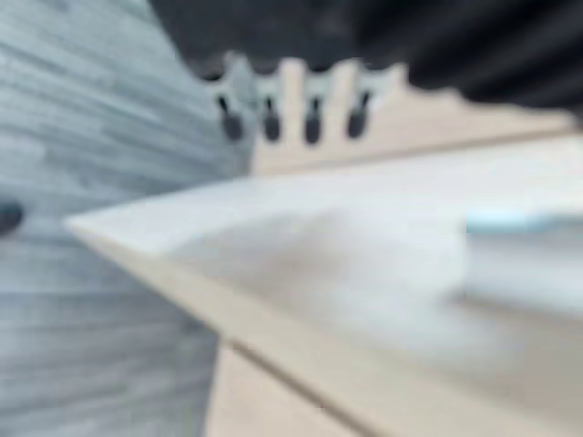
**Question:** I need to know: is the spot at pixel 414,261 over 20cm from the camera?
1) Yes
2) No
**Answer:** 2)

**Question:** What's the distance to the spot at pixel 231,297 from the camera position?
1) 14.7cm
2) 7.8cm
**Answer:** 2)

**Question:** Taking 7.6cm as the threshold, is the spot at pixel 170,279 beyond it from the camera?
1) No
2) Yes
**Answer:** 2)

